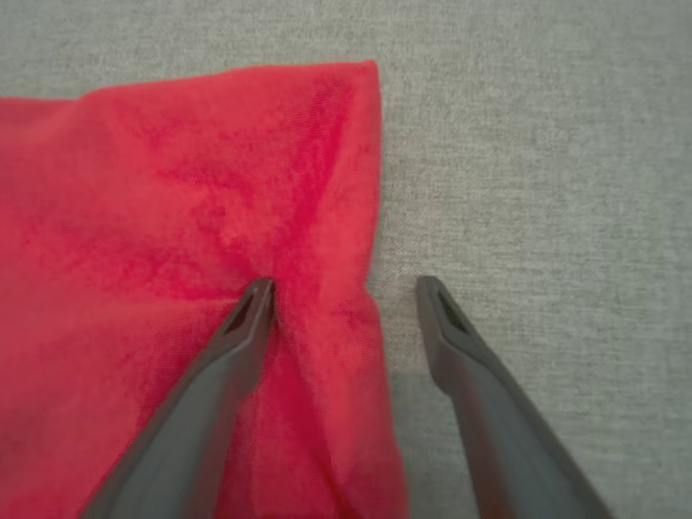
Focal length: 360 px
From the lens, pixel x=491, y=36 is about 12.0 centimetres away.
Measured from the camera, pixel x=384, y=411 is 9.2 centimetres away.
From the lens, pixel x=569, y=171 is about 10.7 centimetres away.
Measured from the camera, pixel x=71, y=429 is 9.4 centimetres away.
Between pixel x=491, y=36 and pixel x=509, y=198, the distance is 6.0 centimetres.
Pixel x=271, y=101 is at a depth of 10.7 centimetres.
